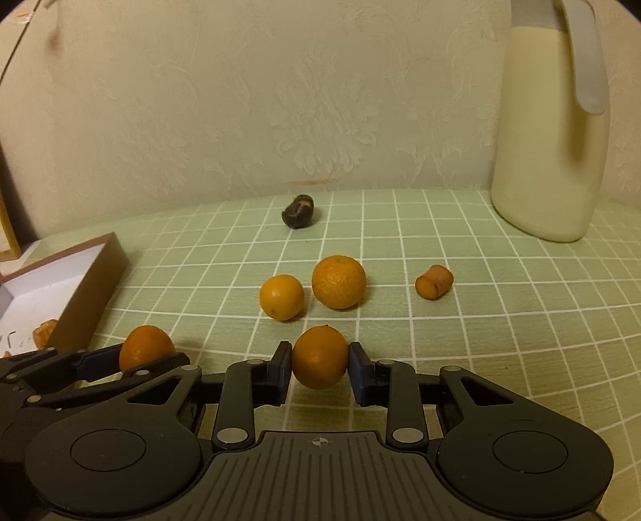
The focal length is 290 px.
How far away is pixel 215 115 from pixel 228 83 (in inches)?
1.95

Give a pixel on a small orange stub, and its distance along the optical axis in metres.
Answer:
[434, 282], 0.207 metres

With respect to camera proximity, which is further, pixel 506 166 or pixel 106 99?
pixel 106 99

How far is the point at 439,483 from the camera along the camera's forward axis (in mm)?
42

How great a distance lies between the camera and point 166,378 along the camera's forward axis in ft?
0.27

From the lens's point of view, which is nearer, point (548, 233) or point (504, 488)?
point (504, 488)

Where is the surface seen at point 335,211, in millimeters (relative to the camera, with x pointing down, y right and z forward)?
(-74, 16, 337)

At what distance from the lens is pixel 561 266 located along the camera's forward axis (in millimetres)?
220

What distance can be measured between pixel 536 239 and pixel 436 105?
0.20m

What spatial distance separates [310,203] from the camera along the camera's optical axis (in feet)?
1.01

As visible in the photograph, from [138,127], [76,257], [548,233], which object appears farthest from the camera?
[138,127]

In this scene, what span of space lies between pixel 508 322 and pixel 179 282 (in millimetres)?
295

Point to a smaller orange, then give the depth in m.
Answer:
(319, 357), 0.130 m

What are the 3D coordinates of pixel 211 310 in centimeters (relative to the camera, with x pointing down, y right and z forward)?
(2.9, -9.3, 24.2)

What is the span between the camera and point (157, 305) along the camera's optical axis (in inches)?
10.04

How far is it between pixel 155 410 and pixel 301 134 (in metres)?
0.37

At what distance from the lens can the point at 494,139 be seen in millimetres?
314

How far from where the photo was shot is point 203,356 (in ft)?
0.67

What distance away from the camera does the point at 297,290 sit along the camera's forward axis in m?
0.21
